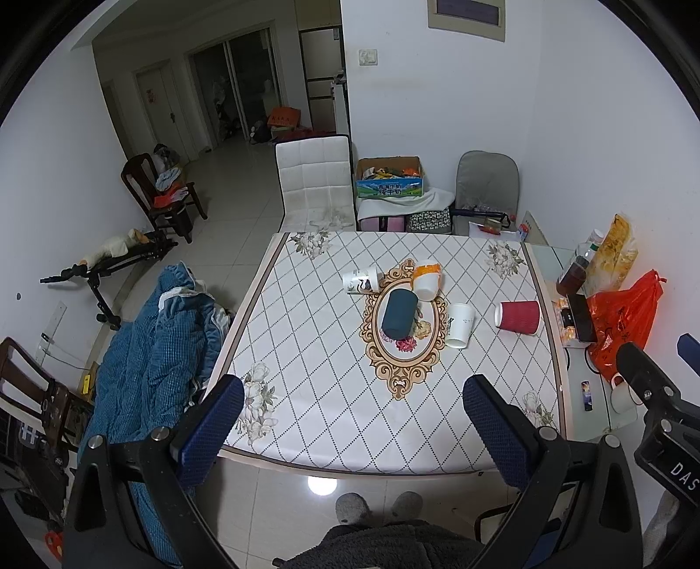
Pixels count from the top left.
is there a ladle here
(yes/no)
no
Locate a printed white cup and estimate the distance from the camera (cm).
<362, 280>, 67cm
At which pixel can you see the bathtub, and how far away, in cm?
not in view
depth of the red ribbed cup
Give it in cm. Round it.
about 56cm
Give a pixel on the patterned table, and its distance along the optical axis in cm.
<332, 394>, 55cm
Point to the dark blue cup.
<397, 314>
